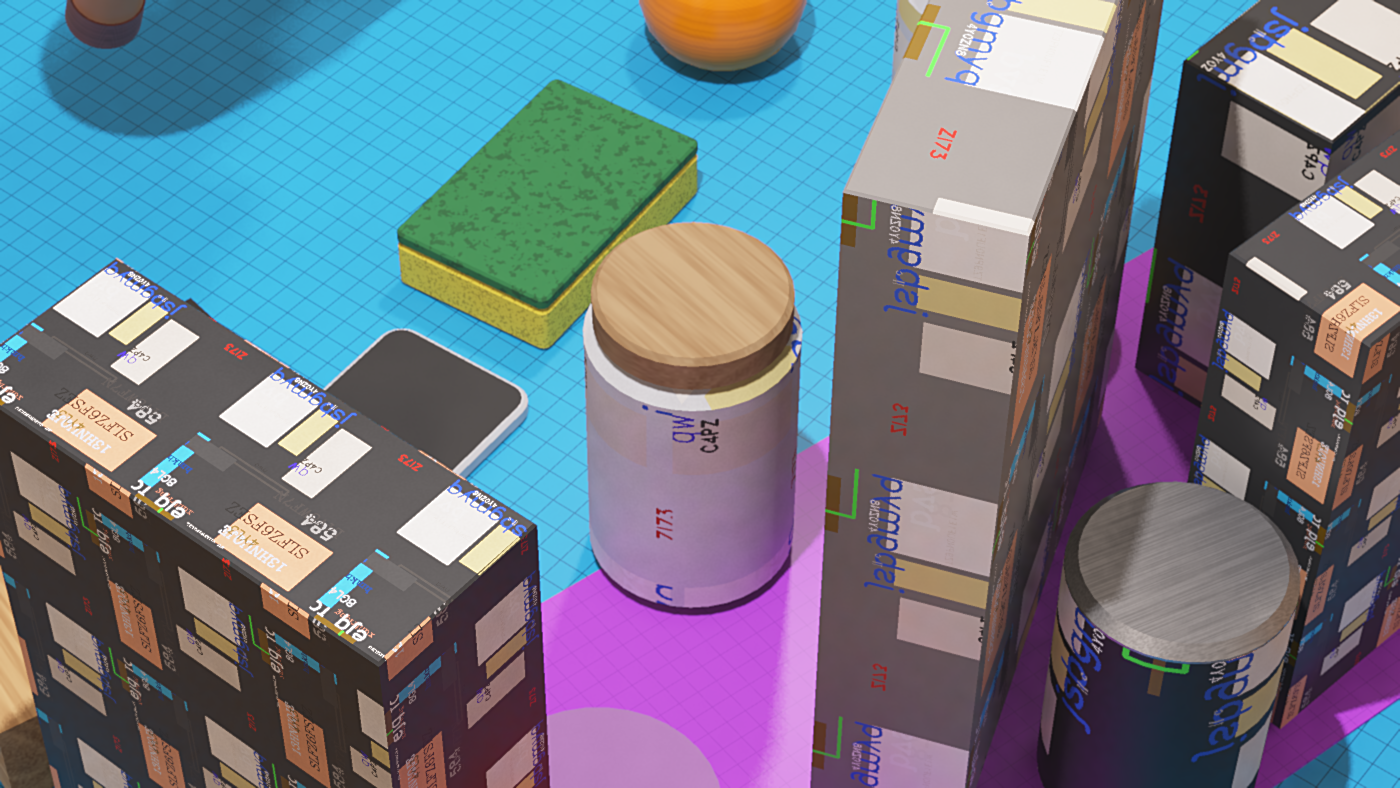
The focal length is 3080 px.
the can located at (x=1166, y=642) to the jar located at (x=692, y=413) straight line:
17.5cm
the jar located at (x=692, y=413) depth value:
101.4cm
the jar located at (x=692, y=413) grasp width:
7.2cm
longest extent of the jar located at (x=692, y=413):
13.9cm
